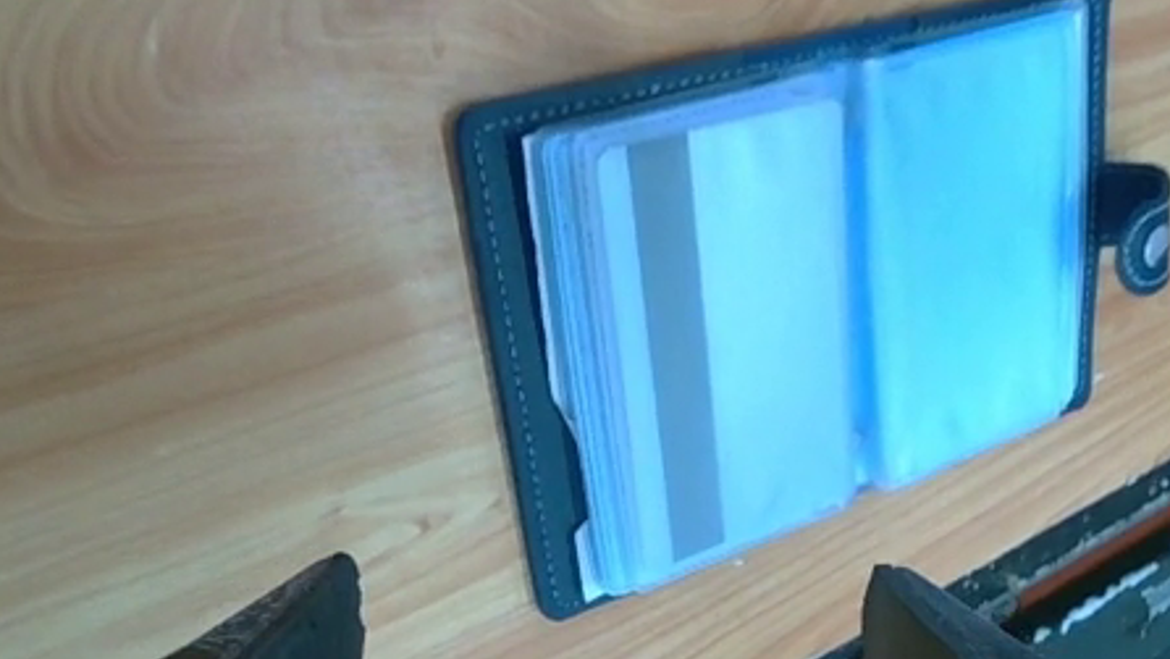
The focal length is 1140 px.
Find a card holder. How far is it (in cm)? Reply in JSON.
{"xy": [798, 221], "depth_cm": 22.2}
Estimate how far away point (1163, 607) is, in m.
0.359
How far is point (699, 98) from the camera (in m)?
0.205
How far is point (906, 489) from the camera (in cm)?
28.0
